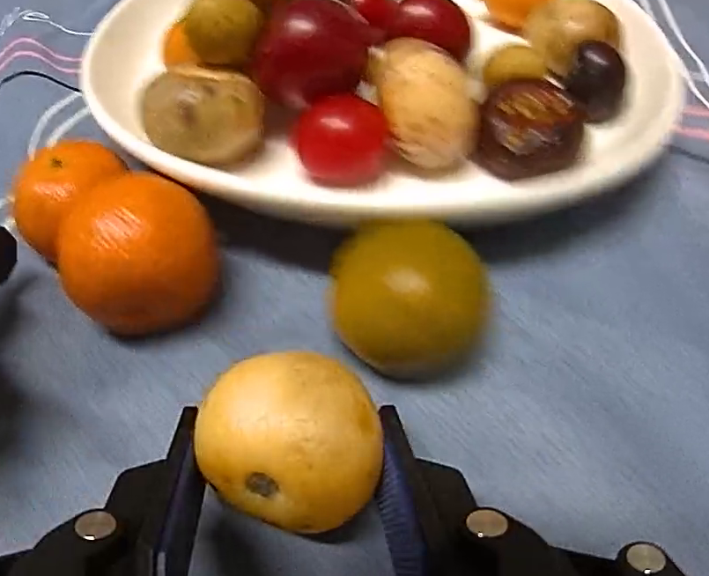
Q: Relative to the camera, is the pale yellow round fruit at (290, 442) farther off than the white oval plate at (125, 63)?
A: no
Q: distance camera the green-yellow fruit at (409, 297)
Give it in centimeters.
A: approx. 12.2 cm
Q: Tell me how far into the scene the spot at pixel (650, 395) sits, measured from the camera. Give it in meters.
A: approx. 0.132 m
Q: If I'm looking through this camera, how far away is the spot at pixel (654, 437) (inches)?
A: approx. 4.9 in
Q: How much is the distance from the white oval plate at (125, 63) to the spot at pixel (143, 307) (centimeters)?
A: approx. 13.3 cm
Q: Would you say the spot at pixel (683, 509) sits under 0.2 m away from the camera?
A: yes
